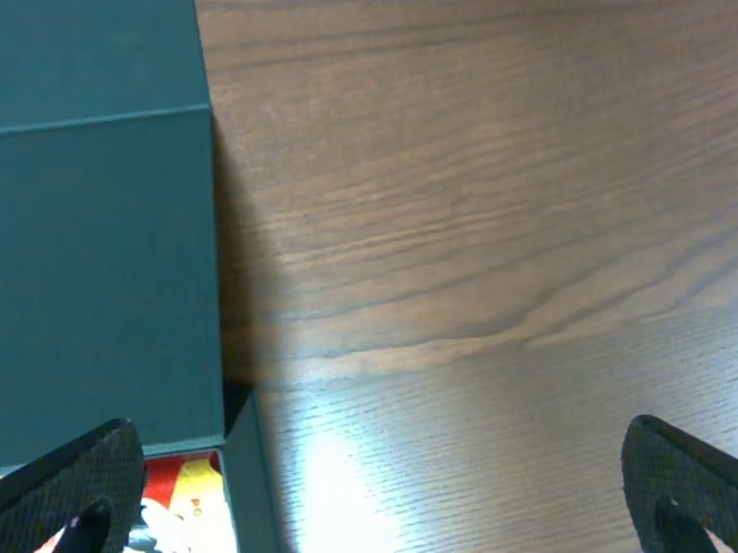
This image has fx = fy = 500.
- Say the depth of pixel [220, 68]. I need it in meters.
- 0.284m
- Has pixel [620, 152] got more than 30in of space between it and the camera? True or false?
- False
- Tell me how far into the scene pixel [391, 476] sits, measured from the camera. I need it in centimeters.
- 32.3cm
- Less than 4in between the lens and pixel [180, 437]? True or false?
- False
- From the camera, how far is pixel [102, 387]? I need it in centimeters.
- 22.5cm
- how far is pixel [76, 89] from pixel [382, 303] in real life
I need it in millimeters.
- 213mm
